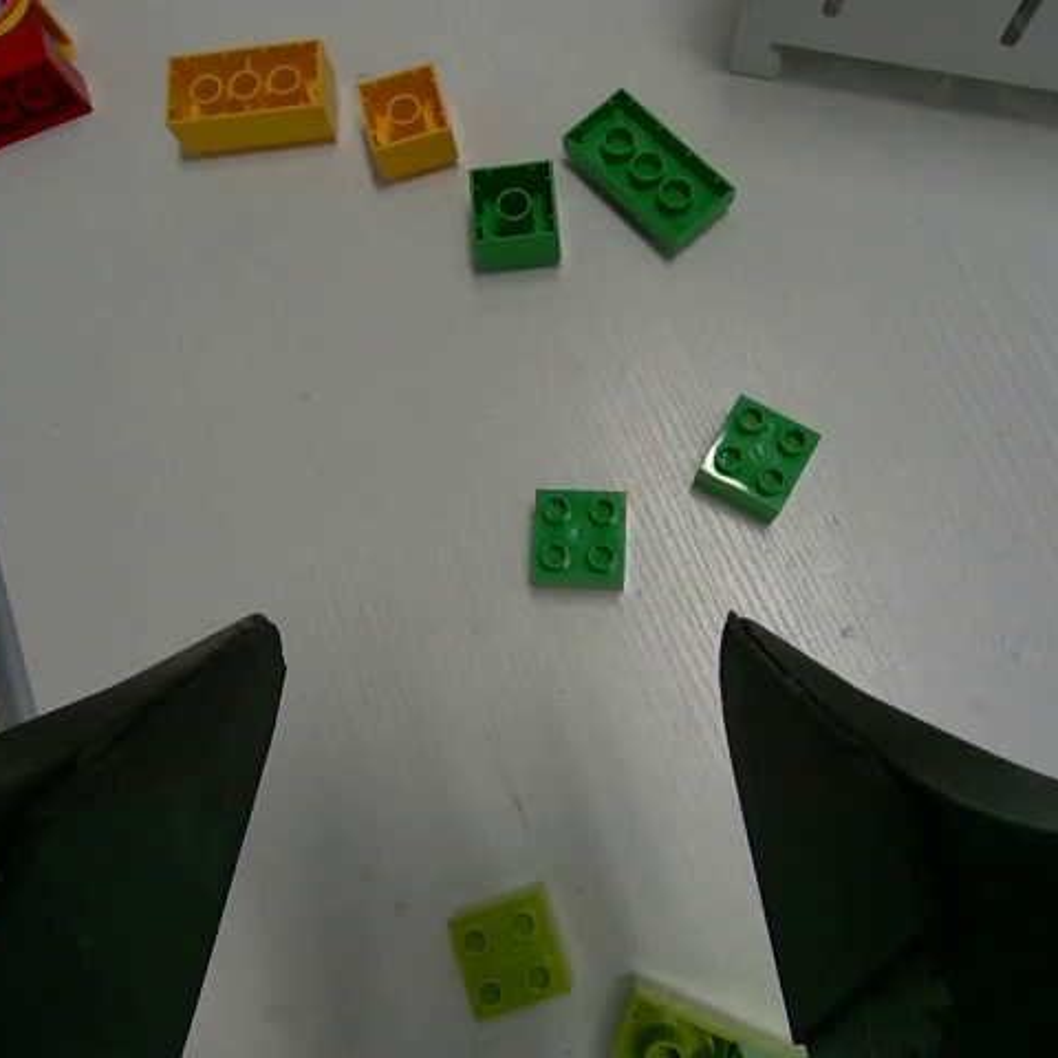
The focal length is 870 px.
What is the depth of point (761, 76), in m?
0.344
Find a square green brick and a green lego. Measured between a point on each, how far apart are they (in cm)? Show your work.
Square green brick: at (576, 523), depth ≈ 29.7 cm
Green lego: at (620, 148), depth ≈ 33.8 cm
Gap in the image plane ≈ 15.0 cm
Depth gap = 33.8 - 29.7 = 4.1 cm
Distance = sqrt(gap in the image plane^2 + depth gap^2) = sqrt(15.0^2 + 4.1^2) = 15.6 cm
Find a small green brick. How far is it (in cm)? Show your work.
Location: (763, 450)
Edges: (733, 503), (780, 415)
Span in pixels = sqrt((780 - 733)^2 + (503 - 415)^2) = 100 px
Physical span ≈ 3.4 cm
Depth = focal length * physical span / span in pixels = 870 * 3.4 / 100 = 29.6 cm
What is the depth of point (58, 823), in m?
0.081
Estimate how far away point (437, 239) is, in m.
0.344
